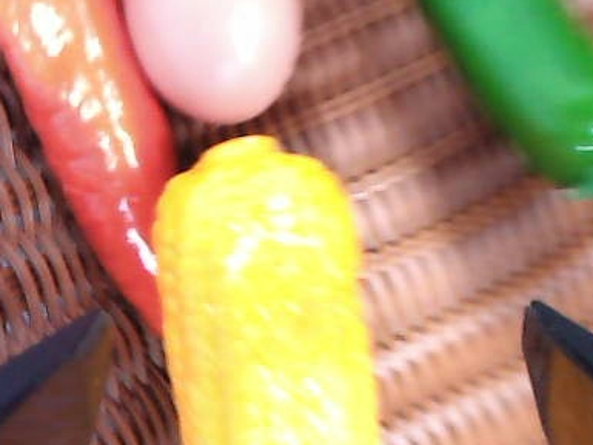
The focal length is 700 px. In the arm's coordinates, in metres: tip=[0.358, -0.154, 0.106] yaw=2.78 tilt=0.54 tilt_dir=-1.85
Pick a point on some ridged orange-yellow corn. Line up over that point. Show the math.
Ridged orange-yellow corn: pixel (264, 341)
Spot straight below the gripper: (330, 317)
Error right in the image ≈ -0.013 m
Error up in the image ≈ -0.004 m
Image right, in the arm's axes = (cos(yaw), sin(yaw)) = (cos(2.78), sin(2.78)) = (-0.935, 0.354)
Image up, in the arm's axes = (-sin(yaw), cos(yaw)) = (-0.354, -0.935)
Move = error right · image right + error up · image up = -0.013 · (-0.935, 0.354) + (-0.004) · (-0.354, -0.935) = (0.014, -0.001) m
Goal = tip + move = (0.358, -0.154) + (0.014, -0.001) = (0.372, -0.155) m
Distance to move = √(0.014² + (-0.001)²) = 0.014 m
Lined up before the move (within 0.02 m)? 0.014 < 0.02, so yes
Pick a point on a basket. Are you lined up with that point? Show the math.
Basket: pixel (464, 247)
Spot straight below the gripper: (330, 317)
Error right in the image ≈ 0.035 m
Error up in the image ≈ 0.017 m
Image right, in the arm's axes = (cos(yaw), sin(yaw)) = (cos(2.78), sin(2.78)) = (-0.935, 0.354)
Image up, in the arm's axes = (-sin(yaw), cos(yaw)) = (-0.354, -0.935)
Move = error right · image right + error up · image up = 0.035 · (-0.935, 0.354) + 0.017 · (-0.354, -0.935) = (-0.039, -0.004) m
Goal = tip + move = (0.358, -0.154) + (-0.039, -0.004) = (0.319, -0.158) m
Distance to move = √((-0.039)² + (-0.004)²) = 0.039 m
Lined up (within 0.02 m)? 0.039 ≥ 0.02, so no
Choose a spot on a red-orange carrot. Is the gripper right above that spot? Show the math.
Red-orange carrot: pixel (46, 48)
Spot straight below the gripper: (330, 317)
Error right in the image ≈ -0.066 m
Error up in the image ≈ 0.062 m
Image right, in the arm's axes = (cos(yaw), sin(yaw)) = (cos(2.78), sin(2.78)) = (-0.935, 0.354)
Image up, in the arm's axes = (-sin(yaw), cos(yaw)) = (-0.354, -0.935)
Move = error right · image right + error up · image up = -0.066 · (-0.935, 0.354) + 0.062 · (-0.354, -0.935) = (0.040, -0.081) m
Goal = tip + move = (0.358, -0.154) + (0.040, -0.081) = (0.398, -0.235) m
Distance to move = √(0.040² + (-0.081)²) = 0.090 m
Lined up (within 0.02 m)? 0.090 ≥ 0.02, so no
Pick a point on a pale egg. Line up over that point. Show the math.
Pale egg: pixel (213, 2)
Spot straight below the gripper: (330, 317)
Error right in the image ≈ -0.028 m
Error up in the image ≈ 0.074 m
Image right, in the arm's axes = (cos(yaw), sin(yaw)) = (cos(2.78), sin(2.78)) = (-0.935, 0.354)
Image up, in the arm's axes = (-sin(yaw), cos(yaw)) = (-0.354, -0.935)
Move = error right · image right + error up · image up = -0.028 · (-0.935, 0.354) + 0.074 · (-0.354, -0.935) = (0.000, -0.079) m
Goal = tip + move = (0.358, -0.154) + (0.000, -0.079) = (0.358, -0.233) m
Distance to move = √(0.000² + (-0.079)²) = 0.079 m
Lined up before the move (within 0.02 m)? 0.079 ≥ 0.02, so no
